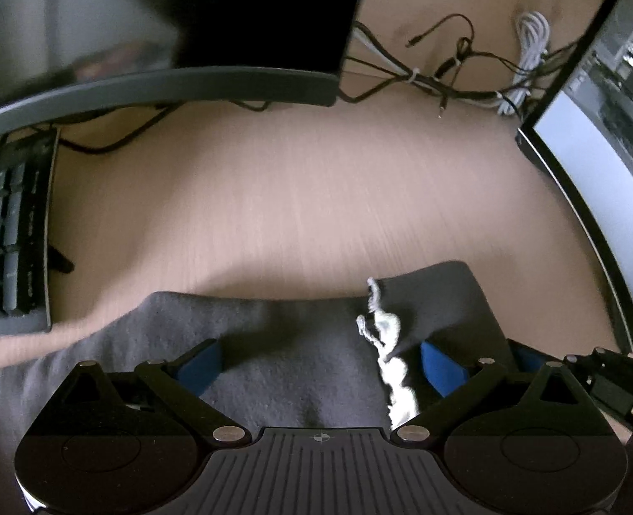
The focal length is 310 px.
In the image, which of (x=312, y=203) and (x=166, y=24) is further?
(x=312, y=203)

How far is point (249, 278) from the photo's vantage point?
185mm

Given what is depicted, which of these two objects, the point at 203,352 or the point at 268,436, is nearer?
the point at 268,436

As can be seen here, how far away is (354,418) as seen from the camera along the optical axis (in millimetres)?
138

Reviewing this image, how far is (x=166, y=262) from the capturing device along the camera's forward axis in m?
0.178

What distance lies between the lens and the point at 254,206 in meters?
0.213

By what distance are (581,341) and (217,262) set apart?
1.100ft

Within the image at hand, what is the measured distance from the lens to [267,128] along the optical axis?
25.7cm

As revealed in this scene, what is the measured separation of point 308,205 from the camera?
22.3cm

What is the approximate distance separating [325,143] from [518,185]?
0.242 meters

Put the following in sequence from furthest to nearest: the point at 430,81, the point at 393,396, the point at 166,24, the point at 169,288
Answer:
the point at 430,81 > the point at 169,288 > the point at 393,396 > the point at 166,24

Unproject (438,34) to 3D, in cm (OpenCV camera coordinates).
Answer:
(14.6, -27.4, 28.9)

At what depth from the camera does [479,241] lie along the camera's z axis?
0.247 meters

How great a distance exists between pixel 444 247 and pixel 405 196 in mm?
54

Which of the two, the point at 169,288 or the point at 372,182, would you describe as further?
the point at 372,182

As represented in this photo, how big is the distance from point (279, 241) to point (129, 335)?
11.0cm

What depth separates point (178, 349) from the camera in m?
0.142

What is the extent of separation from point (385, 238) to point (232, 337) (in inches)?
5.12

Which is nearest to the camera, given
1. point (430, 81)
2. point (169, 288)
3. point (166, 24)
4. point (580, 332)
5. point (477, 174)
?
point (166, 24)

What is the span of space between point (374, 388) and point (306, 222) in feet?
0.390

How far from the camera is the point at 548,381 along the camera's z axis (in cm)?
6.6

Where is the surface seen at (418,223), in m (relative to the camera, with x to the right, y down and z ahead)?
(0.081, -0.027, 0.239)

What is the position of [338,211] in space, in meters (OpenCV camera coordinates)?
(0.016, -0.033, 0.226)
